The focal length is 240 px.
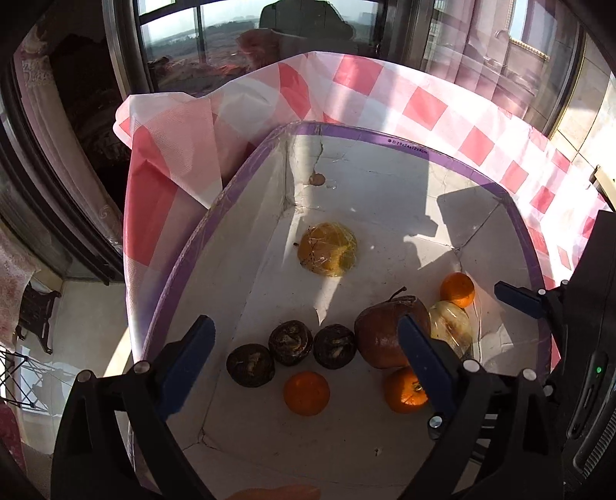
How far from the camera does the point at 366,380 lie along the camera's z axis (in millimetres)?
195

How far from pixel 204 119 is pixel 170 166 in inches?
1.52

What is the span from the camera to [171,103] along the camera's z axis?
0.098 meters

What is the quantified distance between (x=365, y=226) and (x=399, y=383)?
18.4 cm

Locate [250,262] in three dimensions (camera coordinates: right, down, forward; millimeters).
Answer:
(-54, 9, 222)

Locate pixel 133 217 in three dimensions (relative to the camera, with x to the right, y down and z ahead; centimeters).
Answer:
(-8.3, -1.7, 9.1)

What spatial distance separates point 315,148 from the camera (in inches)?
8.66

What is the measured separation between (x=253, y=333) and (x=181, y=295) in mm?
106

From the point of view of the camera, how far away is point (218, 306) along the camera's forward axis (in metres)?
0.173

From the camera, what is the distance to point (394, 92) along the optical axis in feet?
0.888

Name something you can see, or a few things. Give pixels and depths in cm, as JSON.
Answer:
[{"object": "red-and-white checked tablecloth", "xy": [423, 103], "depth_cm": 27.1}, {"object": "brown-red apple", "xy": [380, 334], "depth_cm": 16.8}, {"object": "wrapped cut pale half fruit", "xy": [452, 327], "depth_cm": 19.3}]

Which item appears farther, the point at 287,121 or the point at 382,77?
the point at 382,77

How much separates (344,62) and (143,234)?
327 mm

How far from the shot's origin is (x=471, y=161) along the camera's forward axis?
0.313 m

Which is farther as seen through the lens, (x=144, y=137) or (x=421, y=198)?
(x=421, y=198)

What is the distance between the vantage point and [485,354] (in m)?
0.170

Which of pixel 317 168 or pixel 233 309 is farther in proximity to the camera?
pixel 317 168

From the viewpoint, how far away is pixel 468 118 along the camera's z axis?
0.856 feet
